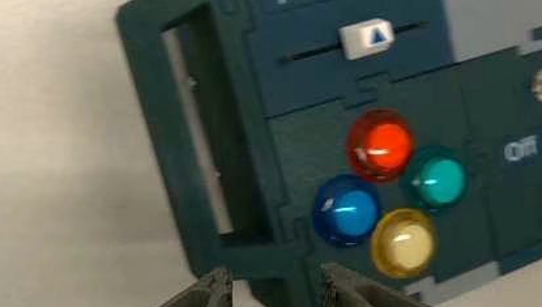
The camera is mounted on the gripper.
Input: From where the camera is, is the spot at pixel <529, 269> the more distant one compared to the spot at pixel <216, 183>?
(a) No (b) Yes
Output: (b)
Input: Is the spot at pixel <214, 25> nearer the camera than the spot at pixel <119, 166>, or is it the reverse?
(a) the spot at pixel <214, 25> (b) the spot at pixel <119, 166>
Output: (a)
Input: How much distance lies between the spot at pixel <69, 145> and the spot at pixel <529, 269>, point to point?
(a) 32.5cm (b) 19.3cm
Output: (a)
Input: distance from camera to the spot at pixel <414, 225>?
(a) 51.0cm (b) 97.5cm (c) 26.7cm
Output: (c)
